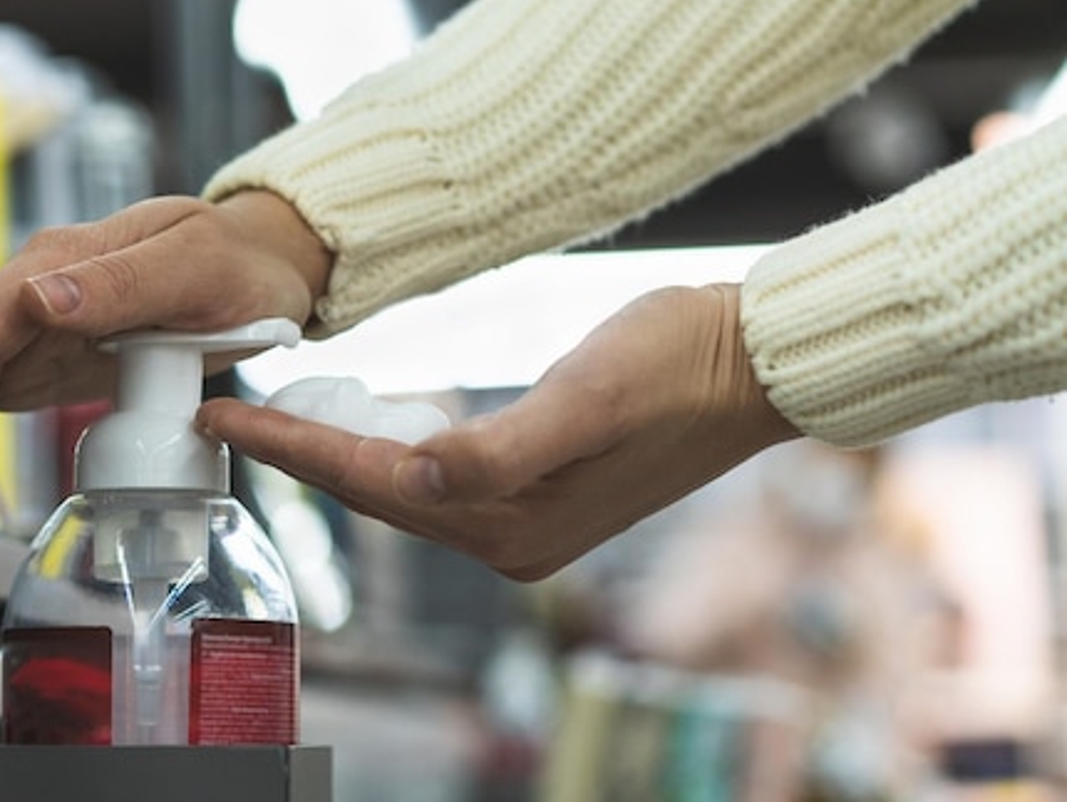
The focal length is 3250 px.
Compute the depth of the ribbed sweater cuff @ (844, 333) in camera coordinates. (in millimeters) about 858 millimeters
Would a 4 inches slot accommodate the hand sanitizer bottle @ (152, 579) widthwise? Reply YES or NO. YES
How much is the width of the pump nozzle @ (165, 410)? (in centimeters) about 4.3 centimeters
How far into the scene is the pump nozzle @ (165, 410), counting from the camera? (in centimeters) about 77.8 centimeters
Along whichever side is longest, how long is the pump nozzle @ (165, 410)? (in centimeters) about 6.1 centimeters
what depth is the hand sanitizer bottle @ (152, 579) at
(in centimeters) about 75.8 centimeters
